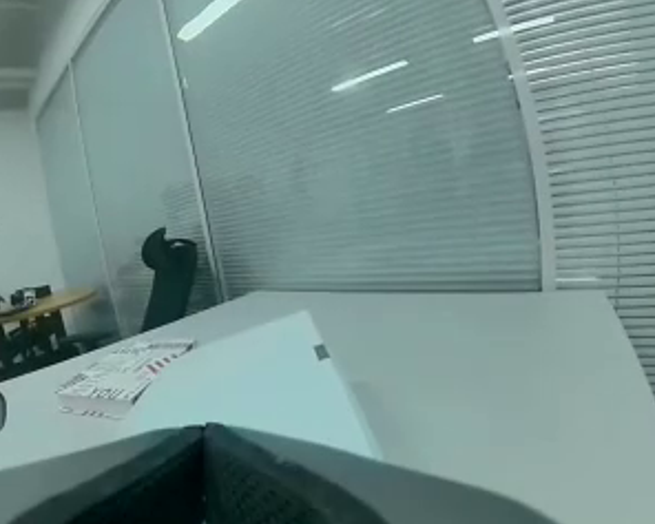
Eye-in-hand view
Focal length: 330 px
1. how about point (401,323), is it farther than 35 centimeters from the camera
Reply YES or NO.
YES.
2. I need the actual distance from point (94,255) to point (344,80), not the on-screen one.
Estimated: 196.3 centimeters.
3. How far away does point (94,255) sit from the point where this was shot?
188.9 centimeters, roughly.
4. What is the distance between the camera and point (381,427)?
Maybe 38.0 centimeters.
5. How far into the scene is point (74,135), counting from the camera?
Maybe 174.4 centimeters.
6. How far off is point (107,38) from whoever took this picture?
The camera is 137.4 centimeters from point (107,38).
